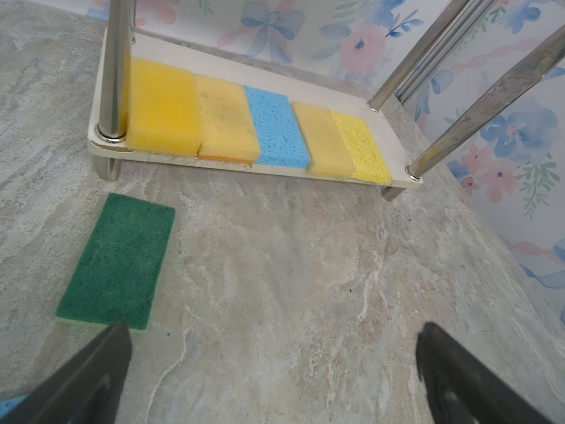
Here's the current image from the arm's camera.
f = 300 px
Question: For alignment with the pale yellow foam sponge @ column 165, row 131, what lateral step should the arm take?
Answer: 4.1 inches left

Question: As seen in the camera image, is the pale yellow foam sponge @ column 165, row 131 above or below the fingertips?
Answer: above

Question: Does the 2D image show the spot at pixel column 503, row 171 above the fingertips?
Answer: yes

